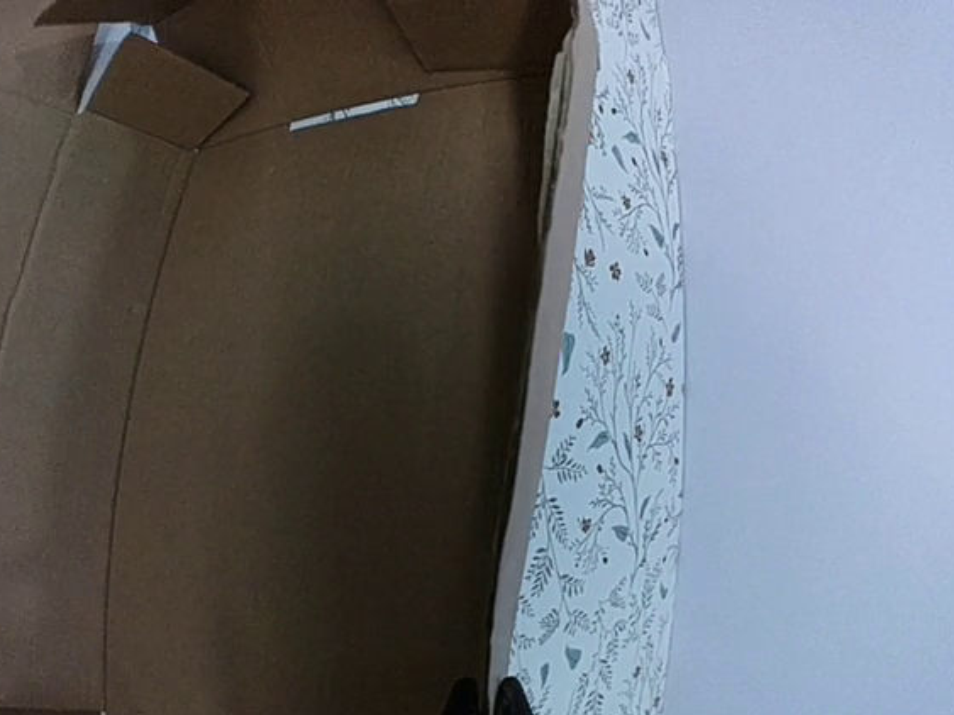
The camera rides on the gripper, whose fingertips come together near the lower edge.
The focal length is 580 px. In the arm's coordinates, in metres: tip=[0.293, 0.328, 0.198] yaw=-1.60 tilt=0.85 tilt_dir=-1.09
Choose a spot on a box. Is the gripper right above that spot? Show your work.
Box: at (248, 321)
Going straight down, the gripper lands at: (277, 582)
Offset right in the picture ≈ 0.009 m (measured in the arm's xy plane; from this camera angle, the point appears left of the landing spot)
Offset up in the picture ≈ 0.076 m
Picture right, in the arm's axes = (cos(yaw), sin(yaw)) = (cos(-1.60), sin(-1.60)) = (-0.029, -1.000)
Picture up, in the arm's axes = (-sin(yaw), cos(yaw)) = (1.000, -0.029)
Move = offset right * picture right + offset up * picture up = 0.009 * (-0.029, -1.000) + 0.076 * (1.000, -0.029) = (0.076, -0.011) m
Target = tip + move = (0.293, 0.328) + (0.076, -0.011) = (0.369, 0.317) m
Length of the move = sqrt(0.076^2 + (-0.011)^2) = 0.077 m
Lined up (within 0.02 m)? 0.077 >= 0.02, so no
